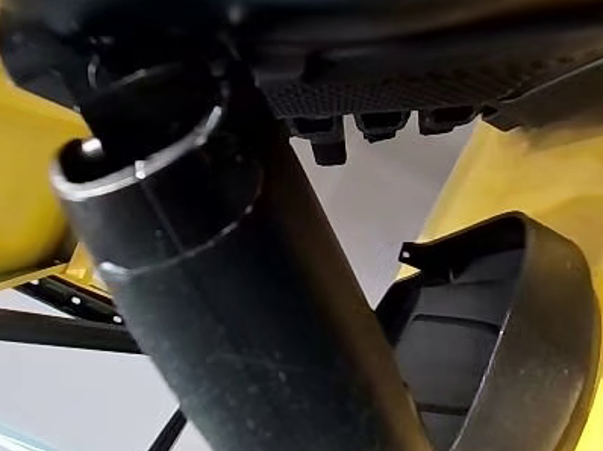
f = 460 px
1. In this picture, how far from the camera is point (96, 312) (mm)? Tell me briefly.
The camera sees point (96, 312) at a depth of 609 millimetres.
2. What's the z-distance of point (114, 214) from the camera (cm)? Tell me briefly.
In camera coordinates, point (114, 214) has a depth of 5.9 centimetres.
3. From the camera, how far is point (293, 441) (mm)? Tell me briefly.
The distance from the camera to point (293, 441) is 70 millimetres.
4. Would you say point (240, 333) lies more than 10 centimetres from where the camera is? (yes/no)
no
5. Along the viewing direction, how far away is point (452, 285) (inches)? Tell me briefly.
The range from the camera to point (452, 285) is 13.9 inches.
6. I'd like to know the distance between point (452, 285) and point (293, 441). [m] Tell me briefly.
The distance separating point (452, 285) and point (293, 441) is roughly 0.308 metres.
